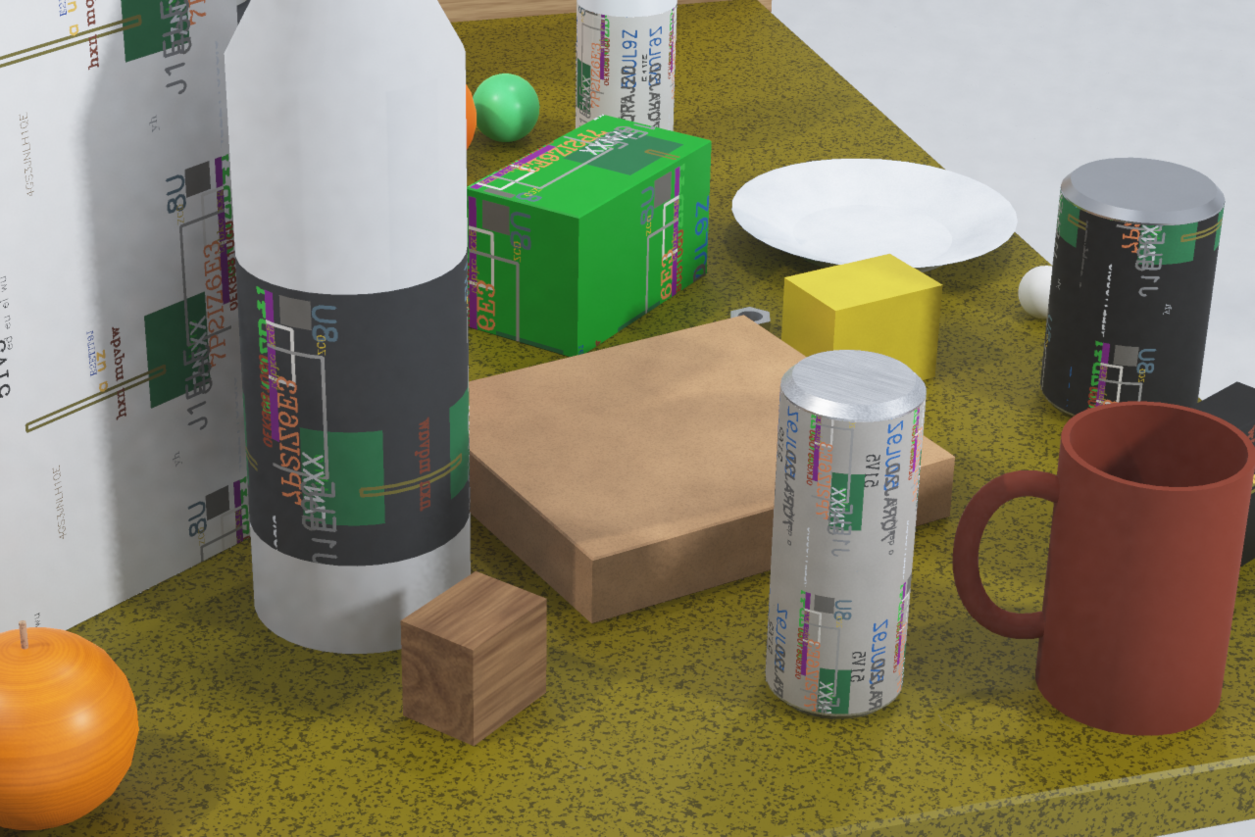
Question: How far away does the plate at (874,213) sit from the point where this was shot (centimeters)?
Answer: ~141.1 cm.

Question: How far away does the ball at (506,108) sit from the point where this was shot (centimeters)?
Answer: ~148.1 cm.

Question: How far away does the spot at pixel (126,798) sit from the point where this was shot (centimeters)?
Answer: ~92.1 cm.

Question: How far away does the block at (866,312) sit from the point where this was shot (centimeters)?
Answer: ~119.9 cm.

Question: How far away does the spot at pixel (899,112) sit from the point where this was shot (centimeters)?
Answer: ~404.7 cm.

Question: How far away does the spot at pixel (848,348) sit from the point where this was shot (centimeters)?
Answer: ~120.2 cm.

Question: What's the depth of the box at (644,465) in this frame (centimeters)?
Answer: ~108.8 cm.

